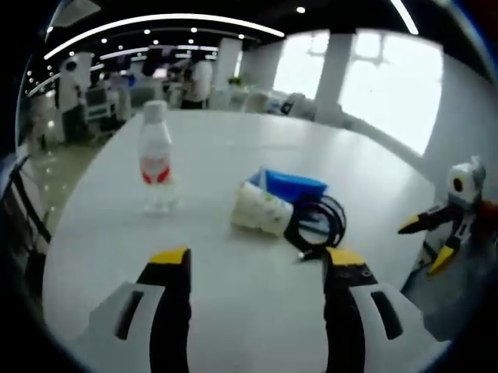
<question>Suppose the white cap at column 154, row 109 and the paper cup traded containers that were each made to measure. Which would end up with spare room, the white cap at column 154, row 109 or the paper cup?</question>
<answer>The white cap</answer>
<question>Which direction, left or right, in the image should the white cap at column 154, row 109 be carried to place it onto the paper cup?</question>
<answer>Right</answer>
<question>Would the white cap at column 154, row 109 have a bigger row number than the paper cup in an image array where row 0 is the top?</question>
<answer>No</answer>
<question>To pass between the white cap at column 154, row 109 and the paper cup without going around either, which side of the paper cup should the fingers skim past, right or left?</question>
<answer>Left</answer>
